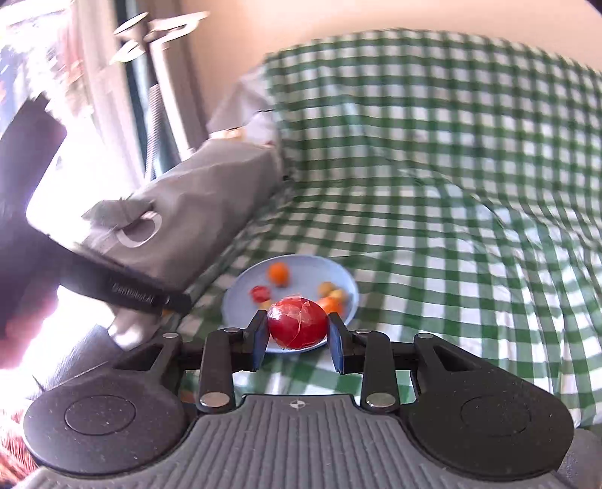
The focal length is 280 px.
The distance from the camera to the spot at pixel (x=519, y=257) is 41.6 centimetres.
The spot at pixel (x=117, y=236) lies at roughly 36.4 centimetres from the camera.
In this image, the depth of the spot at pixel (x=357, y=464) is roughly 3.8 centimetres.
Out of the spot at pixel (x=438, y=274) and the spot at pixel (x=416, y=110), the one further from the camera is the spot at pixel (x=416, y=110).
Relative to the camera, the spot at pixel (x=158, y=260) sits at a depth of 37.2 centimetres.
